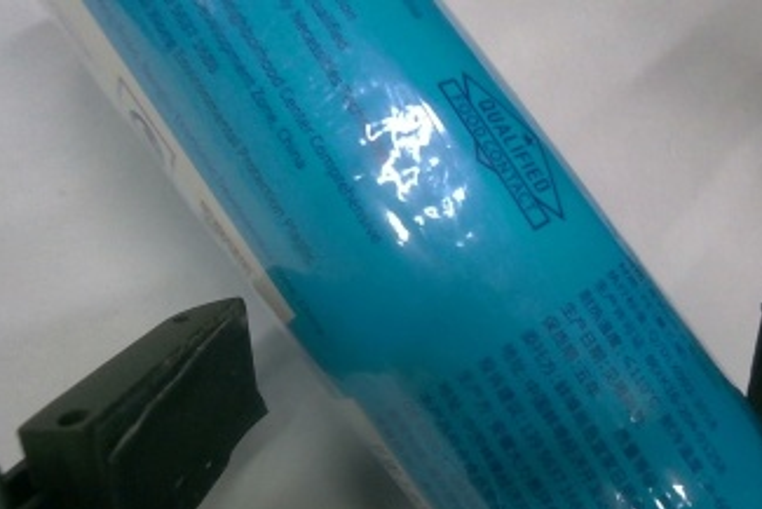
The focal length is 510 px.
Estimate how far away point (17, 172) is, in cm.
10.2
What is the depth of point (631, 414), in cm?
7.0
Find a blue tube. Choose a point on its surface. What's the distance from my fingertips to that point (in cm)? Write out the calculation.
Where the fingertips would meet: at (493, 315), depth ≈ 11.4 cm
Blue tube: at (458, 292), depth ≈ 6.8 cm
Forward = object depth - fingertip depth = 6.8 - 11.4 = -4.6 cm
Right of the fingertips ≈ -0.9 cm
Down from the fingertips ≈ -0.6 cm
Straight-line distance = sqrt(forward^2 + right^2 + down^2) = sqrt((-4.6)^2 + (-0.9)^2 + (-0.6)^2) = 4.7 cm
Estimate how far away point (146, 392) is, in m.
0.061
